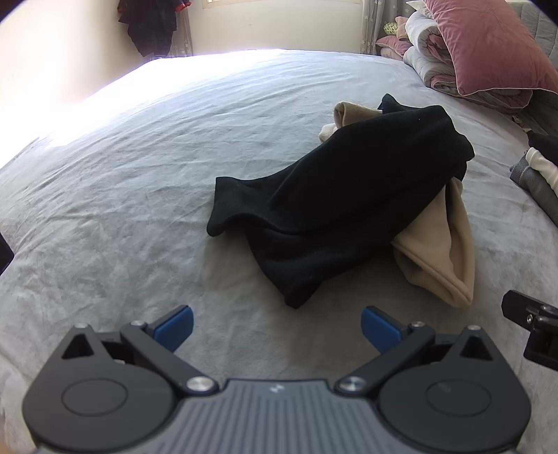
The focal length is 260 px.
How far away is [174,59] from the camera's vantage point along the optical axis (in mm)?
1155

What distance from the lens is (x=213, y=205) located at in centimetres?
25.7

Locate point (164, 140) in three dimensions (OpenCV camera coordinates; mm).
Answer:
(-197, -186, 401)

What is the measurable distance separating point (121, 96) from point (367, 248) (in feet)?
3.32

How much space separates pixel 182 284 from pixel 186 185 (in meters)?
0.15

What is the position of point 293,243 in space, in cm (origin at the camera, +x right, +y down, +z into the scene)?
(1.4, -0.2, 21.6)

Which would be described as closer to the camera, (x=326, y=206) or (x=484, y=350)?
(x=484, y=350)

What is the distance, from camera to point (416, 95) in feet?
1.89

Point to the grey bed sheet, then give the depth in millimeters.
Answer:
(122, 196), 302 millimeters

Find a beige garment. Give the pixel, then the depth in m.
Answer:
(439, 251), 0.175 m

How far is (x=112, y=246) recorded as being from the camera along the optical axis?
0.800 feet

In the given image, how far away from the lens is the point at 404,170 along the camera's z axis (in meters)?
0.18

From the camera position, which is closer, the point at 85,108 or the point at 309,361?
the point at 309,361

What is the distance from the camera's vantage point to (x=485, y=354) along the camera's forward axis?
0.206 feet

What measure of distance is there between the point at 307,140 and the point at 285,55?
96.0 cm

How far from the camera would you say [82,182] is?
0.34 m

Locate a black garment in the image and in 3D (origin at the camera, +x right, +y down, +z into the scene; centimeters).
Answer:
[335,196], at (4.9, -4.2, 21.4)

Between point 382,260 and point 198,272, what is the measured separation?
0.535ft

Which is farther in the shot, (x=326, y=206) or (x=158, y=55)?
(x=158, y=55)

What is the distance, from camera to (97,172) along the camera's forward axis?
0.35m
